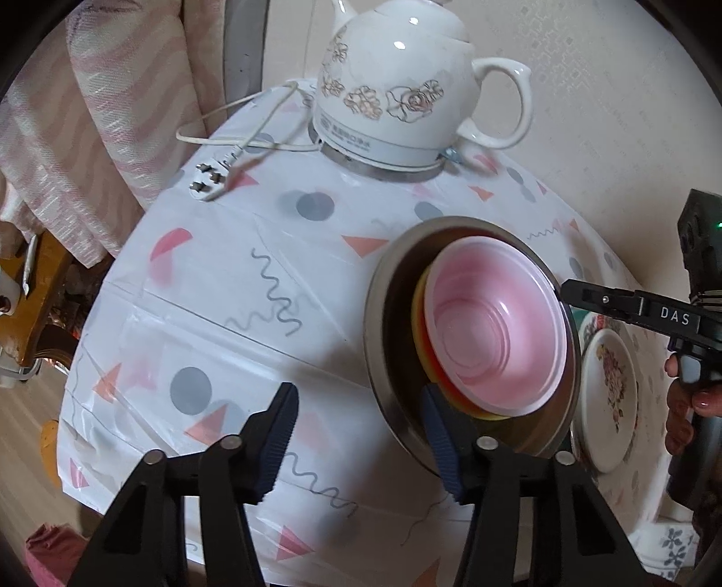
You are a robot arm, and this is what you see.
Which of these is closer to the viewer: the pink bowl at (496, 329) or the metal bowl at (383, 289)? The metal bowl.
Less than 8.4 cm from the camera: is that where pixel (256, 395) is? No.
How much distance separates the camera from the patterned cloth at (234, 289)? About 17.4 cm.
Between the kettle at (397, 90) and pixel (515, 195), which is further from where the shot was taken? Pixel (515, 195).
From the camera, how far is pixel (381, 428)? About 16.4 cm.
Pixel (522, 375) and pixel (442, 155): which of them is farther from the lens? Pixel (442, 155).
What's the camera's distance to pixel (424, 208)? About 23.3 cm.
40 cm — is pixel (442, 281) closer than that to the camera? Yes.
